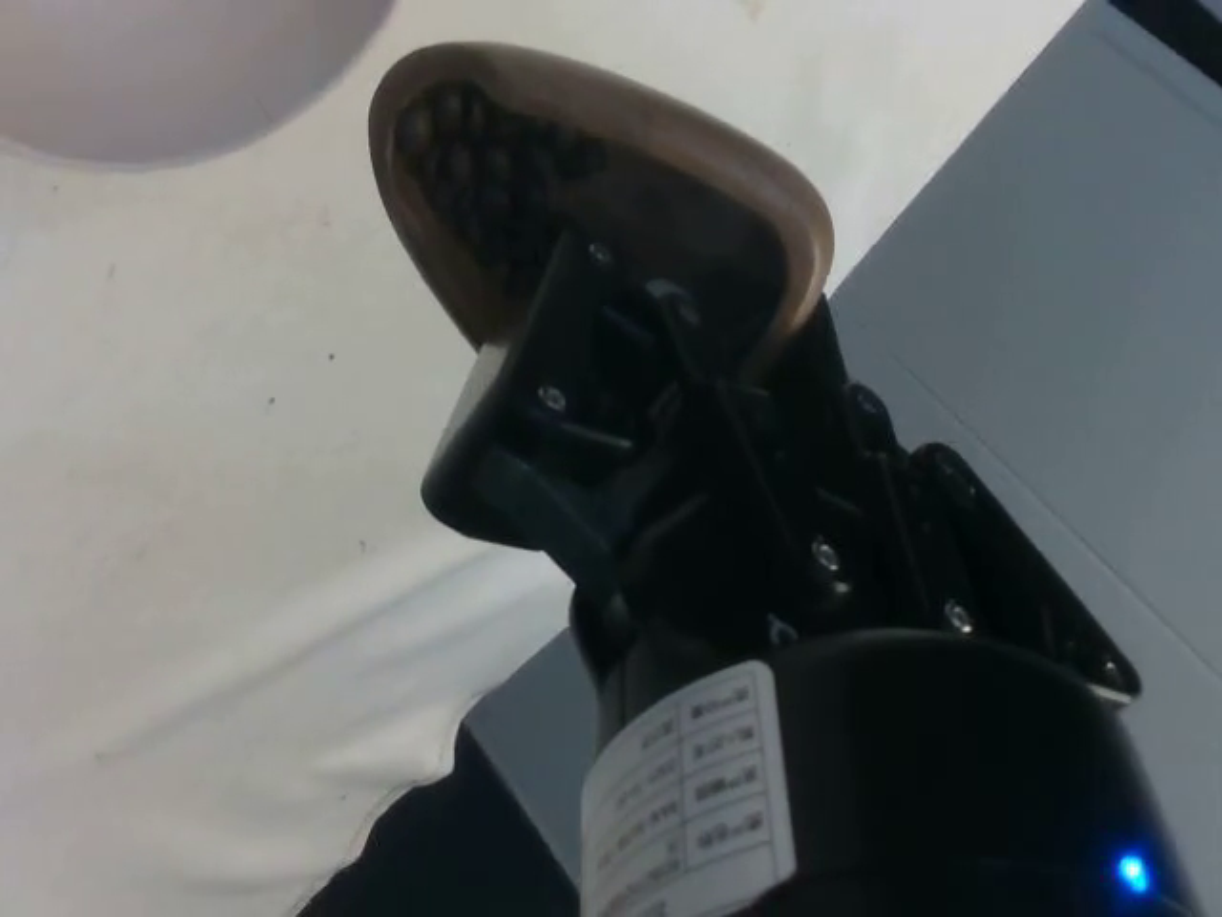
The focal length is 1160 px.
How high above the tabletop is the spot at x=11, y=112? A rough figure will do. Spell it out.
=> three centimetres
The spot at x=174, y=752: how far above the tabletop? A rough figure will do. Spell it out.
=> zero centimetres
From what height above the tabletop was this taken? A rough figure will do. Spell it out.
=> twenty-eight centimetres
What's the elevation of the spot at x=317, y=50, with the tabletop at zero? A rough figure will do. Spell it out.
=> four centimetres
